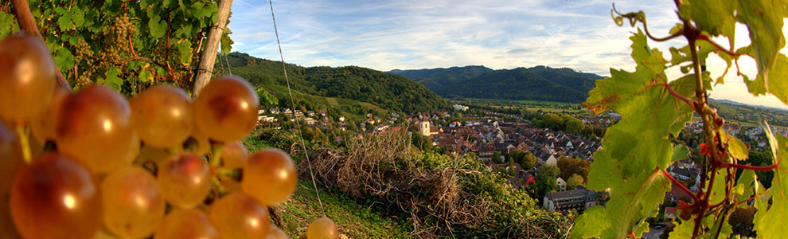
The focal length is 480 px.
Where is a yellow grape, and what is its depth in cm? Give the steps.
Location: (95, 128)
Edges: (77, 92), (115, 168)
Span in the image = sqrt((115 - 77)**2 + (168 - 92)**2) = 85 px
Physical span ~ 1.7 cm
Distance = focal length * physical span / span in the image = 480 * 1.7 / 85 = 9.6 cm
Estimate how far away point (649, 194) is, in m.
0.115
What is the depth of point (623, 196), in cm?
11.5
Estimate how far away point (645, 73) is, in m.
0.113
